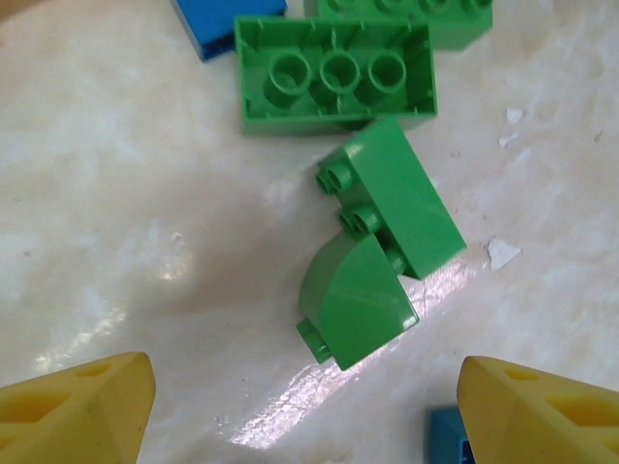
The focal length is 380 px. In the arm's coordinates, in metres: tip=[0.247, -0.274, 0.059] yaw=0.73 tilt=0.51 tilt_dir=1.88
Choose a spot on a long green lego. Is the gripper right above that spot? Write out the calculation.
Long green lego: at (319, 76)
Where the gripper would land: (277, 329)
Gap right in the picture ≈ 0.009 m
Gap up in the picture ≈ 0.085 m
Picture right, in the arm's axes = (cos(yaw), sin(yaw)) = (cos(0.73), sin(0.73)) = (0.745, 0.667)
Picture up, in the arm's axes = (-sin(yaw), cos(yaw)) = (-0.667, 0.745)
Move = gap right · picture right + gap up · picture up = 0.009 · (0.745, 0.667) + 0.085 · (-0.667, 0.745) = (-0.050, 0.069) m
Target = tip + move = (0.247, -0.274) + (-0.050, 0.069) = (0.197, -0.205) m
Distance to move = √((-0.050)² + 0.069²) = 0.085 m
Lined up (within 0.02 m)? 0.085 ≥ 0.02, so no
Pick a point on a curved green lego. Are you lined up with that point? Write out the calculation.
Curved green lego: at (355, 304)
Where the gripper would land: (277, 329)
Gap right in the picture ≈ 0.018 m
Gap up in the picture ≈ 0.014 m
Picture right, in the arm's axes = (cos(yaw), sin(yaw)) = (cos(0.73), sin(0.73)) = (0.745, 0.667)
Picture up, in the arm's axes = (-sin(yaw), cos(yaw)) = (-0.667, 0.745)
Move = gap right · picture right + gap up · picture up = 0.018 · (0.745, 0.667) + 0.014 · (-0.667, 0.745) = (0.004, 0.022) m
Target = tip + move = (0.247, -0.274) + (0.004, 0.022) = (0.251, -0.252) m
Distance to move = √(0.004² + 0.022²) = 0.022 m
Lined up (within 0.02 m)? 0.022 ≥ 0.02, so no
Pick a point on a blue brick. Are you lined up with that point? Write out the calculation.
Blue brick: at (207, 19)
Where the gripper would land: (277, 329)
Gap right in the picture ≈ -0.025 m
Gap up in the picture ≈ 0.102 m
Picture right, in the arm's axes = (cos(yaw), sin(yaw)) = (cos(0.73), sin(0.73)) = (0.745, 0.667)
Picture up, in the arm's axes = (-sin(yaw), cos(yaw)) = (-0.667, 0.745)
Move = gap right · picture right + gap up · picture up = -0.025 · (0.745, 0.667) + 0.102 · (-0.667, 0.745) = (-0.087, 0.059) m
Target = tip + move = (0.247, -0.274) + (-0.087, 0.059) = (0.160, -0.215) m
Distance to move = √((-0.087)² + 0.059²) = 0.105 m
Lined up (within 0.02 m)? 0.105 ≥ 0.02, so no
